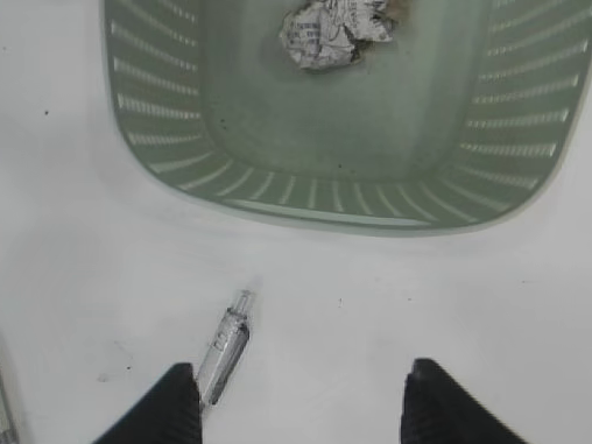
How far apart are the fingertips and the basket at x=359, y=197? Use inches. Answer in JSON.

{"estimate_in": 4.9}

